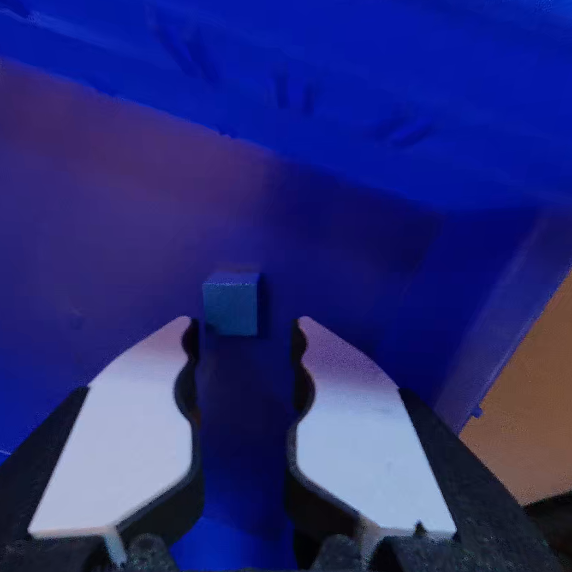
Given the spot at pixel (460, 253) and the spot at pixel (54, 360), the farther one from the lens is the spot at pixel (54, 360).
The distance from the camera to the spot at pixel (359, 55) is 2.5 inches.
Of the spot at pixel (107, 431) and the spot at pixel (267, 265), the one sitting further away is the spot at pixel (267, 265).
Of the spot at pixel (138, 540) and the spot at pixel (431, 327), the camera is farther from the spot at pixel (431, 327).
Measured in 3D, the distance from the spot at pixel (138, 540) to the spot at pixel (460, 253) is 4.8 inches.
The distance of the spot at pixel (107, 431) from the spot at pixel (431, 327) is about 4.2 inches.
